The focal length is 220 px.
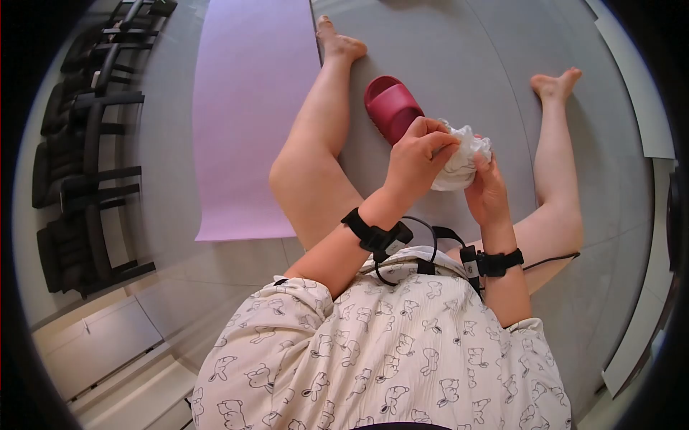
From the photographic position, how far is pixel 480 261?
318 millimetres

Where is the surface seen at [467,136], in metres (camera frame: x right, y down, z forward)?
(0.174, -0.126, 0.270)

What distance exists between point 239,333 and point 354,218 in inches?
7.90

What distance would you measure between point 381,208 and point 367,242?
0.049 m

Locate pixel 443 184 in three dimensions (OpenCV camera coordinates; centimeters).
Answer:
(15.2, -5.9, 32.3)

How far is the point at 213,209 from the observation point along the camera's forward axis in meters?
0.681

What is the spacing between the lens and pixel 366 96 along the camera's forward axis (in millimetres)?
475

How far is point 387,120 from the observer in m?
0.433

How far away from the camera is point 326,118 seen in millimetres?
414

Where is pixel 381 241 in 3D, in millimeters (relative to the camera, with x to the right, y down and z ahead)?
(46, 27, 301)

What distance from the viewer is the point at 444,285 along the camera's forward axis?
27.3 centimetres

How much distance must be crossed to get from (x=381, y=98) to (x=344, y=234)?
32.0 centimetres

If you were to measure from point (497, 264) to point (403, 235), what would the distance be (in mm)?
161

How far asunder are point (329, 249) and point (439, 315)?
0.167m

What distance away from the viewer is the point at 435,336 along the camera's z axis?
19.1 centimetres

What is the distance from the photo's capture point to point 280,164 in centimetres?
40.1

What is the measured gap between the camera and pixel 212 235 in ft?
2.290
